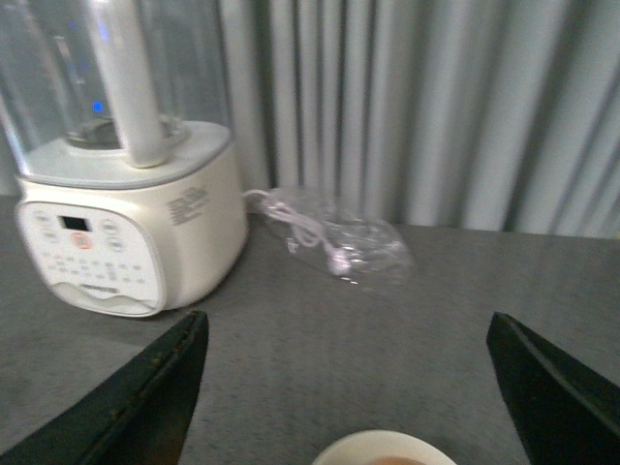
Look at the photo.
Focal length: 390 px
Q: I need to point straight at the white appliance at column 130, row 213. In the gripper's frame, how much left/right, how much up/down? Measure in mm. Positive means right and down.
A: -171, 85
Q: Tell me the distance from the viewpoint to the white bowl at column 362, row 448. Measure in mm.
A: 267
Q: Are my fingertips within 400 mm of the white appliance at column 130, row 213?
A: Yes.
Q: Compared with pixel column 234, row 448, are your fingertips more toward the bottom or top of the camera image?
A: Top.
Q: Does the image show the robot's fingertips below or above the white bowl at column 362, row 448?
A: Above.
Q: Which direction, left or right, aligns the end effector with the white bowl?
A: right
